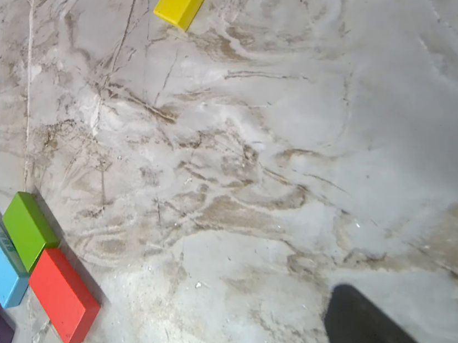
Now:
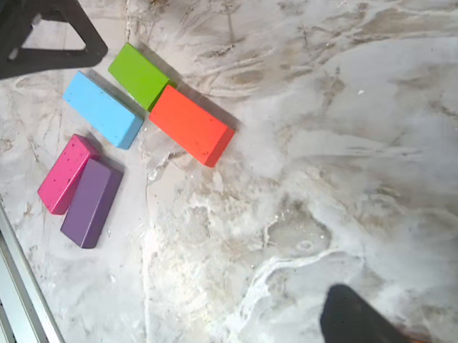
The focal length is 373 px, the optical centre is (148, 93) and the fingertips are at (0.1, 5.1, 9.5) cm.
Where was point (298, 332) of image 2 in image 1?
out of view
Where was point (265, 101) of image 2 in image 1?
[125, 278]
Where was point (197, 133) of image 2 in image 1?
[63, 310]
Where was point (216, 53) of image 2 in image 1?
[91, 213]
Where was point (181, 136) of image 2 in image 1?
[51, 310]
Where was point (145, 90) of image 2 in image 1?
[28, 249]
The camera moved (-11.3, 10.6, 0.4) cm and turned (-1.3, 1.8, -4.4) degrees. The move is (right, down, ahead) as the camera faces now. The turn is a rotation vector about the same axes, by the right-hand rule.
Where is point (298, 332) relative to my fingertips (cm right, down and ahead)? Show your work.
Same point in image 1: out of view, so can't triangulate
Depth ≈ 20.6 cm
Right of the camera ≈ 8.3 cm
Down from the camera ≈ 12.4 cm
From the fingertips = (right, down, depth) - fingertips = (8.3, 12.4, 20.6) - (0.1, 5.1, 9.5) = (8.2, 7.3, 11.1) cm
Between the fingers? no
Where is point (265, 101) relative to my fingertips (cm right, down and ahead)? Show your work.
Same point in image 1: (125, 278)
Lens distortion: small
Corrected for the turn = (125, 278) rotated by (1.3, -1.8, 4.4) degrees = (100, 265)
Disparity in x = 100 - 265 = -165 px
Pixels from centre = 100 - 148 = -48 px
Depth = (focal length · move right - pixels from centre · move ahead) / disparity = (373 · (-11.3) - (-48) · 0.4) / (-165) = (-4214.9 - (-19.2)) / (-165) = -4195.7 / (-165) = 25.4 cm
Right of the camera = (x - centre x) · depth / focal length = (265 - 148) · 25.4 / 373 = 8.0 cm
Down from the camera = (y - centre y) · depth / focal length = (101 - 93) · 25.4 / 373 = 0.5 cm
From the fingertips = (right, down, depth) - fingertips = (8.0, 0.5, 25.4) - (0.1, 5.1, 9.5) = (7.9, -4.6, 15.9) cm
Between the fingers? no
